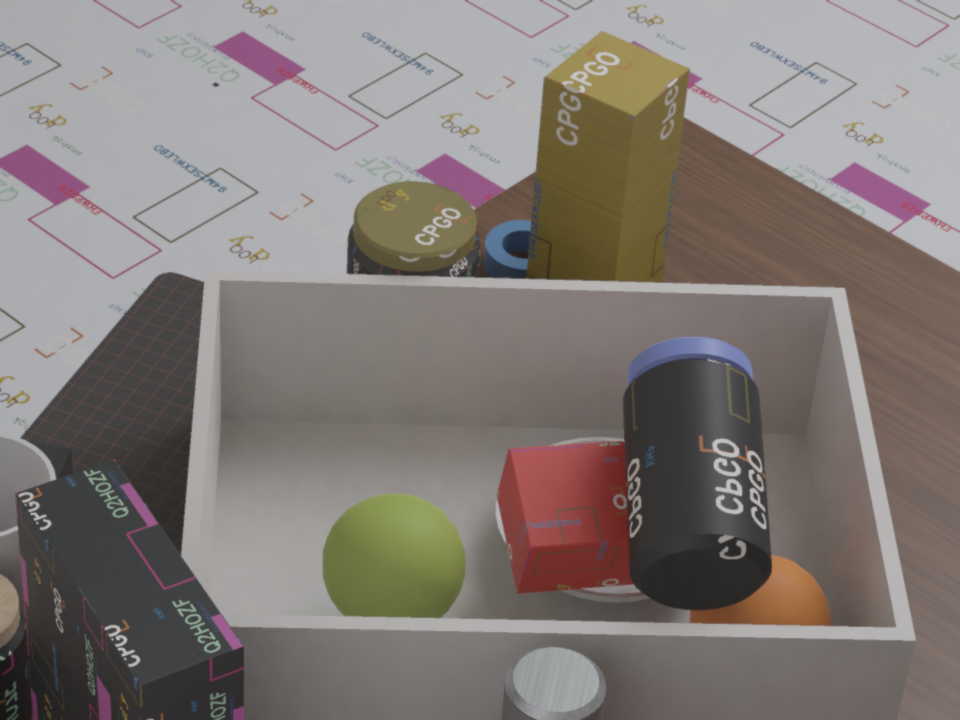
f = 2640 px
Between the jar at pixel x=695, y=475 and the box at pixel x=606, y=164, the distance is thirty centimetres.
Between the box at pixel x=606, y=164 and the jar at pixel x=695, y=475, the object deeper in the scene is the box.
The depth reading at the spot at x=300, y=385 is one hundred sixty-nine centimetres.
